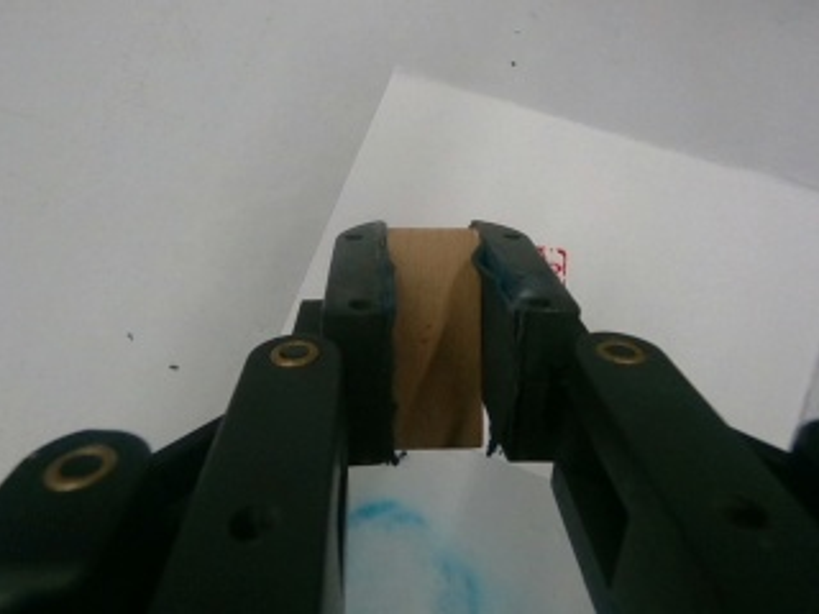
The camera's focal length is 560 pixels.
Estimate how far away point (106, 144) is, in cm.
19.3
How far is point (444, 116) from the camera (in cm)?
18.1
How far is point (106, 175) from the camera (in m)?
0.191
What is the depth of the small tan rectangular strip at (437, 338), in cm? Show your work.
Real size: about 4.0 cm
Opposite edges: (434, 230), (440, 445)
Size in the image = sqrt((440 - 434)^2 + (445 - 230)^2) = 215 px
Distance = focal length * real size / size in the image = 560 * 4.0 / 215 = 10.4 cm
